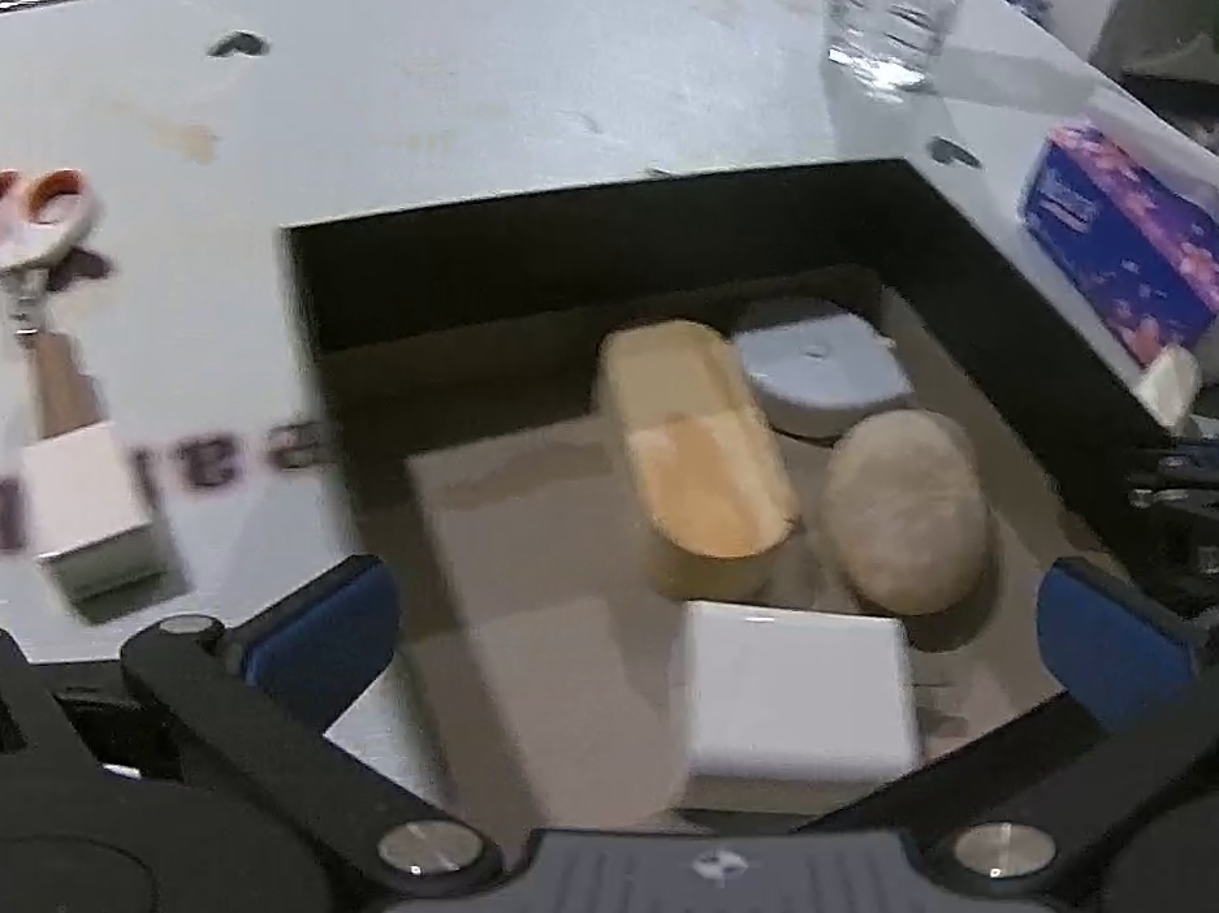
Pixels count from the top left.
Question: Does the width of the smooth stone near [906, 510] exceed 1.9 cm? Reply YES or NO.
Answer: YES

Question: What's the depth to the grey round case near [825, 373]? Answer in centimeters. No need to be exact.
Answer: 30 cm

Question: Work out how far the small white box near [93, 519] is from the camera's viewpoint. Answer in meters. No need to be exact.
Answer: 0.20 m

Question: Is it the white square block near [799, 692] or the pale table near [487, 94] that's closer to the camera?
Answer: the white square block

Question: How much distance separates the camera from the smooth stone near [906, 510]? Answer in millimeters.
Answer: 249 mm

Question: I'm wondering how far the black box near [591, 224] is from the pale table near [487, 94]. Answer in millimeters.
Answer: 182 mm

